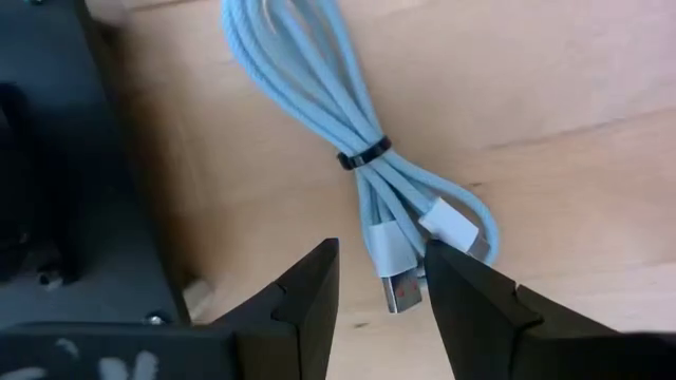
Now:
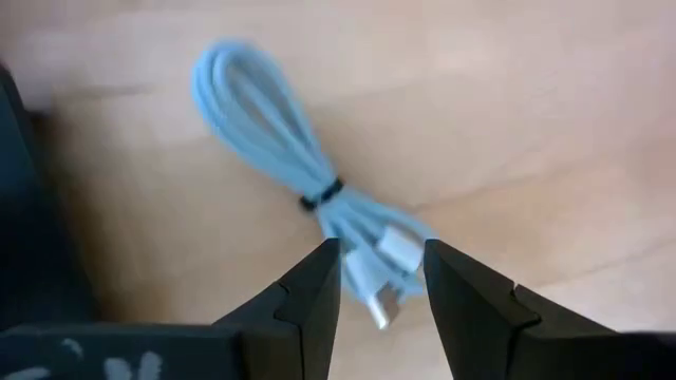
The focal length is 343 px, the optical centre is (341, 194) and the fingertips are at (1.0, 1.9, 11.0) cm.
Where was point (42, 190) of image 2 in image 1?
[111, 109]
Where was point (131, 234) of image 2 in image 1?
[193, 158]
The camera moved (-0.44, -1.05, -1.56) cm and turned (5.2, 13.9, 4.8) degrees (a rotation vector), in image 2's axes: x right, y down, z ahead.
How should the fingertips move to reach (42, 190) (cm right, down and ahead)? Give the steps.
In image 1: (111, 109)
Lens distortion: small
Without the rotation = (111, 109) rotated by (-5.2, -13.9, -4.8) degrees = (-37, 153)
Shift in x = -37 - 42 = -79 px
Pixels from centre = -37 - 341 = -378 px
Depth = (focal length * move right - pixels from centre * move ahead) / shift = (343 * (-0.44) - (-378) * (-1.56)) / (-79) = (-150.92 - 589.68) / (-79) = -740.6 / (-79) = 9.4 cm
Right of the camera = (x - centre x) * depth / focal length = (42 - 341) * 9.4 / 343 = -8.2 cm
Down from the camera = (y - centre y) * depth / focal length = (190 - 194) * 9.4 / 343 = -0.1 cm
Offset = (right, down, depth) - fingertips = (-8.2, -0.1, 9.4) - (1.0, 1.9, 11.0) = (-9.2, -2.0, -1.6) cm
Would closing now pinch that exact spot? no
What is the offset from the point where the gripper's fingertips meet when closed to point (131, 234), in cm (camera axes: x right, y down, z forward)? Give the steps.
In image 1: (193, 158)
Lens distortion: small
Without the rotation = (193, 158) rotated by (-5.2, -13.9, -4.8) degrees = (80, 204)
Shift in x = 80 - 131 = -51 px
Pixels from centre = 80 - 341 = -261 px
Depth = (focal length * move right - pixels from centre * move ahead) / shift = (343 * (-0.44) - (-261) * (-1.56)) / (-51) = (-150.92 - 407.16) / (-51) = -558.08 / (-51) = 10.9 cm
Right of the camera = (x - centre x) * depth / focal length = (131 - 341) * 10.9 / 343 = -6.7 cm
Down from the camera = (y - centre y) * depth / focal length = (234 - 194) * 10.9 / 343 = 1.3 cm
Offset = (right, down, depth) - fingertips = (-6.7, 1.3, 10.9) - (1.0, 1.9, 11.0) = (-7.7, -0.6, -0.1) cm
Would closing now pinch that exact spot? no
